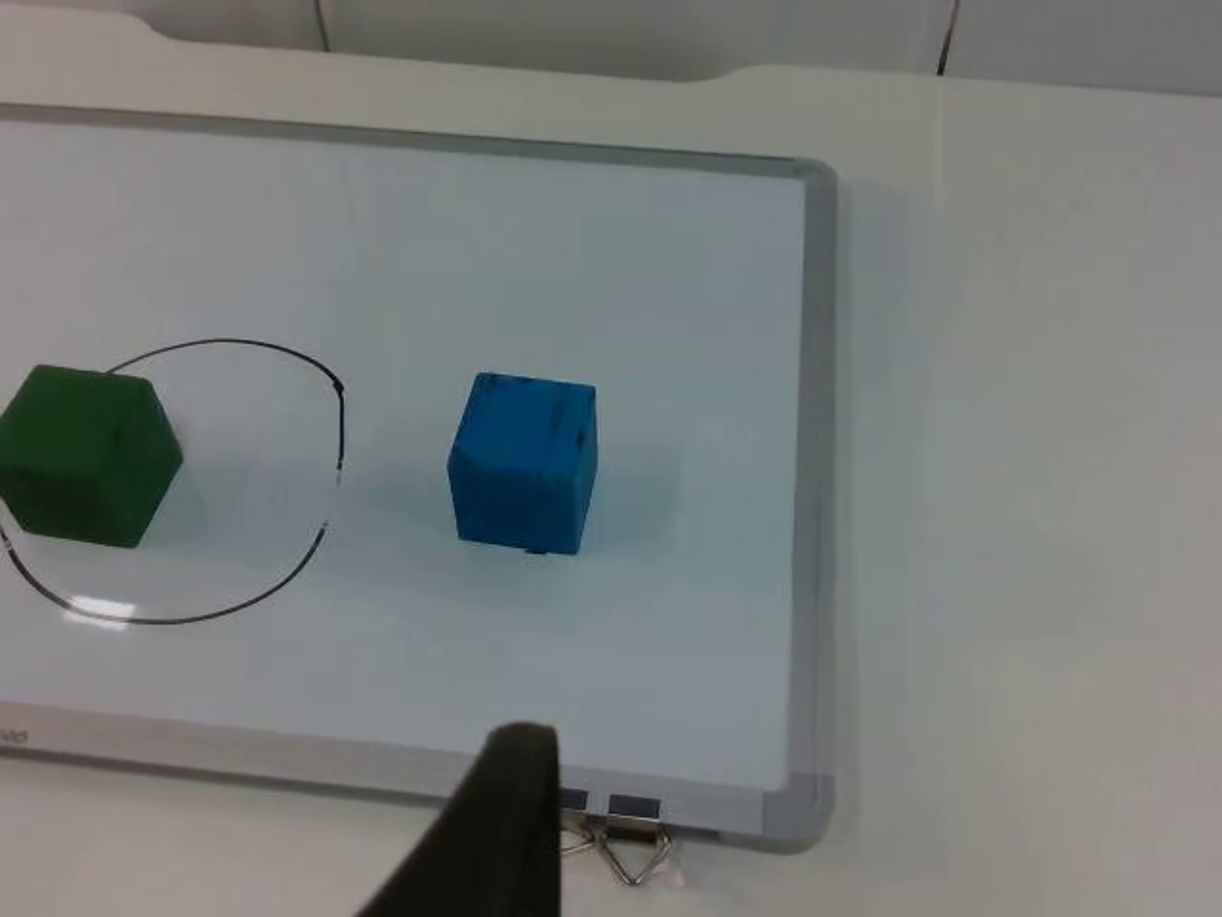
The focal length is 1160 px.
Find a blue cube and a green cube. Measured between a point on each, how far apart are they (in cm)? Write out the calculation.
Blue cube: at (524, 457), depth ≈ 43.2 cm
Green cube: at (90, 457), depth ≈ 43.5 cm
Offset in the image plane ≈ 16.0 cm
Depth offset = 43.5 − 43.2 = 0.3 cm
Straight-line distance = √(offset in the image plane² + depth offset²) = √(16.0² + 0.3²) = 16.0 cm
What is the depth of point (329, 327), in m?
0.554
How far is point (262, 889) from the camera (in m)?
0.387
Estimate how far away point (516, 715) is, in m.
0.420
